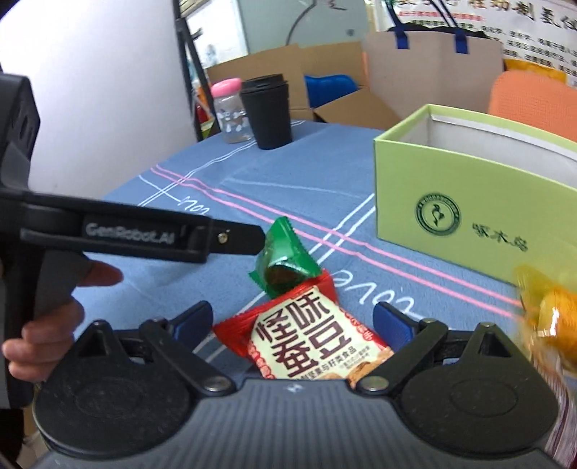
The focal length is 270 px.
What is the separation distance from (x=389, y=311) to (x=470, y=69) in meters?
0.763

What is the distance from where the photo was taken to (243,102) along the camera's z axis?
0.405 metres

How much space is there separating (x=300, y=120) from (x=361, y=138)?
0.698 ft

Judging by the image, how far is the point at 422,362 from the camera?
0.216ft

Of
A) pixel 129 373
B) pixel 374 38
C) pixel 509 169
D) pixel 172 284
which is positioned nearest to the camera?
pixel 129 373

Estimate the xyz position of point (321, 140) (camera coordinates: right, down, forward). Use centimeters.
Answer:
(3.9, -16.9, 43.6)

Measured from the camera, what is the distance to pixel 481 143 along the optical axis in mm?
239

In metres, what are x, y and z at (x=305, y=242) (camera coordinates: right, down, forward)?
(0.007, 0.002, 0.240)

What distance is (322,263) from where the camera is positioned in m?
0.216

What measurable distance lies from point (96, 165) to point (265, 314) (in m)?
0.742

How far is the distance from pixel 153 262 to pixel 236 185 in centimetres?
15.6

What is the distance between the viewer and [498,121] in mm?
211

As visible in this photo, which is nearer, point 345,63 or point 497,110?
point 497,110

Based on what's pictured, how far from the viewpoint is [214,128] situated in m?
0.728

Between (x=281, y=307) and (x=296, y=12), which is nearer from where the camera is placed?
(x=281, y=307)

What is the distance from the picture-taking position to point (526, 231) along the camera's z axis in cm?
13.1

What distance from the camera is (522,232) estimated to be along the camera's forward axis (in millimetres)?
134

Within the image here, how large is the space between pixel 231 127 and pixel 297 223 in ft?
1.105

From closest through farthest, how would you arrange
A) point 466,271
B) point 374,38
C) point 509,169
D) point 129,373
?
point 129,373, point 509,169, point 466,271, point 374,38

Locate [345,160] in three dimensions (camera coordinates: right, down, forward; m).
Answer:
(0.066, -0.112, 0.362)

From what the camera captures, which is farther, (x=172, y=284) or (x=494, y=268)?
(x=172, y=284)

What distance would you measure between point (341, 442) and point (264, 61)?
0.674 metres

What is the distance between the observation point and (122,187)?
0.476 m
